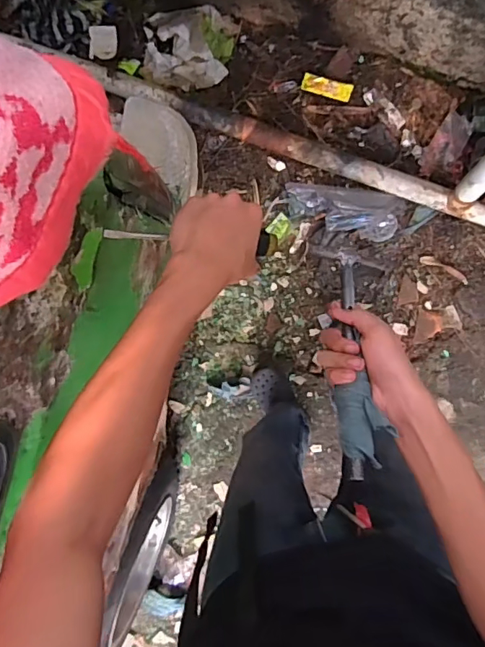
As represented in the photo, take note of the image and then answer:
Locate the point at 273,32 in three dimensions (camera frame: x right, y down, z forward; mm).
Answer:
(76, -727, 1232)

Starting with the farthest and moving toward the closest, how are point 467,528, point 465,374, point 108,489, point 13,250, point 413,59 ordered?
point 465,374 > point 413,59 > point 467,528 > point 108,489 > point 13,250

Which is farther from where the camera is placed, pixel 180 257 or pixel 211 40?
pixel 211 40

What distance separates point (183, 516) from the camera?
140.0 cm

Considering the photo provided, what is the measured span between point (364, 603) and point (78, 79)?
0.46 meters

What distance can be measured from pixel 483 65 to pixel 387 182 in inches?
12.09

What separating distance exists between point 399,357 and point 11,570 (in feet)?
1.17

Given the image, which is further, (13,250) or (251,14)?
(251,14)

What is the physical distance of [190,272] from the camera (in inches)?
17.00

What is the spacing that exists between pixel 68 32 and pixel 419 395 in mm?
1266

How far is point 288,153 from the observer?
1.22 meters

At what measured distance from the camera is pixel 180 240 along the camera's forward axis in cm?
45.4

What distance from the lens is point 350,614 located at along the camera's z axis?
42.4 centimetres

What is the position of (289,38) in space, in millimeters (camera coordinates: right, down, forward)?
(117, -707, 1223)

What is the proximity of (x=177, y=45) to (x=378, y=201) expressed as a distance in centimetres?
63.5

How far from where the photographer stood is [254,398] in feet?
4.38

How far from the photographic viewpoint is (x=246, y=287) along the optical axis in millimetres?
1346

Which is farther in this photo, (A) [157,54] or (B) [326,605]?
(A) [157,54]

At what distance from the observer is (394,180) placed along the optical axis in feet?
3.92

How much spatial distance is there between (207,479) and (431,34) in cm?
121.2

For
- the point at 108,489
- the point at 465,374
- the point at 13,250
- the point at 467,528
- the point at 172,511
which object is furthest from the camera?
the point at 172,511

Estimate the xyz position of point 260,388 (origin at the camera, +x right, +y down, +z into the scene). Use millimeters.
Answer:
(47, 166, 1284)

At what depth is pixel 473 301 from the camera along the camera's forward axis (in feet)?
4.12
